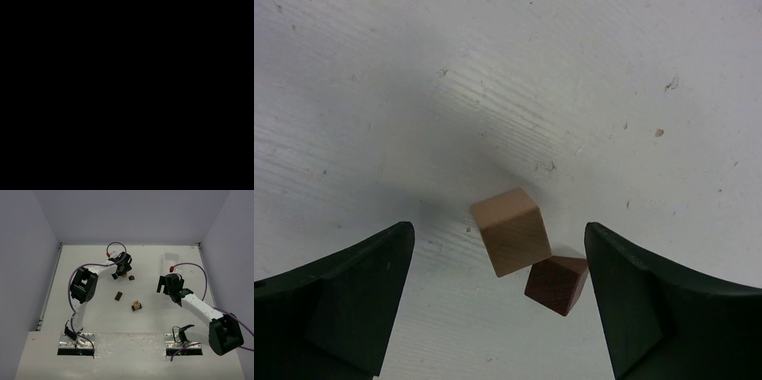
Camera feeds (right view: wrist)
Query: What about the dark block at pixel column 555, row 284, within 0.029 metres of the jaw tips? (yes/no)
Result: No.
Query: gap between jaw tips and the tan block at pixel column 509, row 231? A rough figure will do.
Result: The tan block at pixel column 509, row 231 lies roughly 1 centimetre from the fingertips.
